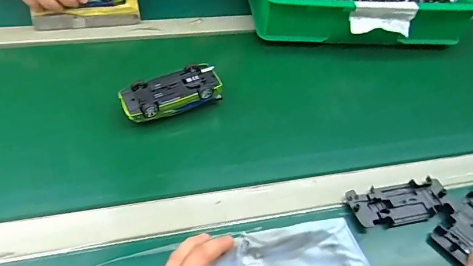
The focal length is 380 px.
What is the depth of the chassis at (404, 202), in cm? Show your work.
Opposite edges: (350, 211), (447, 193)
Real span ≈ 11.2 cm
Apparent span = √((447 - 350)² + (211 - 193)²) = 99 px
Distance from the camera = focal length × real span / apparent span = 380 × 11.2 / 99 = 43.0 cm
